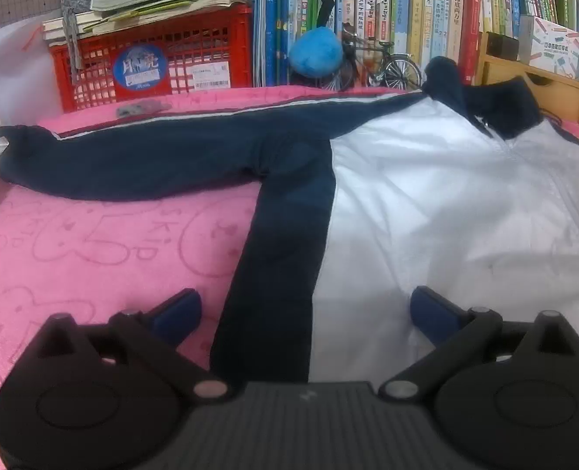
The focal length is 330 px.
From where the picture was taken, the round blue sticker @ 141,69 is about 426 millimetres away.
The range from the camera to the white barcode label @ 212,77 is 430 millimetres.
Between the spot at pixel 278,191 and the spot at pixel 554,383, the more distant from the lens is the spot at pixel 278,191.
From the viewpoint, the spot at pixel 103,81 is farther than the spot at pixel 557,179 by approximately 216 millimetres.
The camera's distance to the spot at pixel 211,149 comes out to 279 millimetres.
